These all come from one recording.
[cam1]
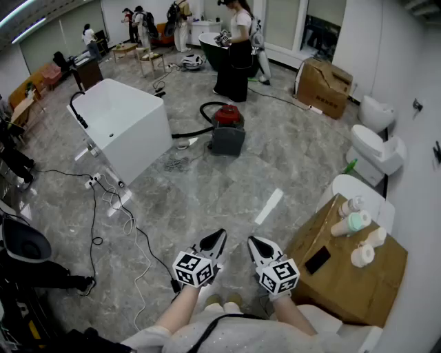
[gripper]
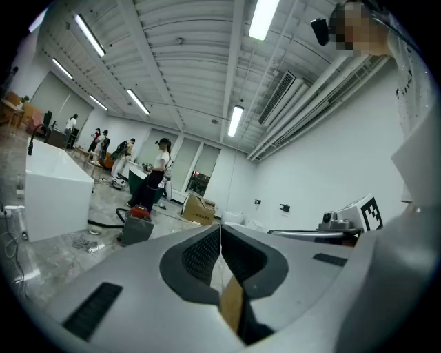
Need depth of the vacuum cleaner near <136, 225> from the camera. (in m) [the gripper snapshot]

0.8

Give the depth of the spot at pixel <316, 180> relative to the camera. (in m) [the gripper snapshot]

1.2

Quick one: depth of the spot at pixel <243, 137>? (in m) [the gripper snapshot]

3.4

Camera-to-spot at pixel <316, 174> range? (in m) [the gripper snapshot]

1.2

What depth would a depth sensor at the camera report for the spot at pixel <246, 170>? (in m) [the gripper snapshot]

4.0

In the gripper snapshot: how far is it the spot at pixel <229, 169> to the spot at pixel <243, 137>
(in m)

1.3

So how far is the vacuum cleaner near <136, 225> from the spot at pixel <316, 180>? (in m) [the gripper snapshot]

2.3

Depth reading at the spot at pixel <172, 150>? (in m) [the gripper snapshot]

4.0

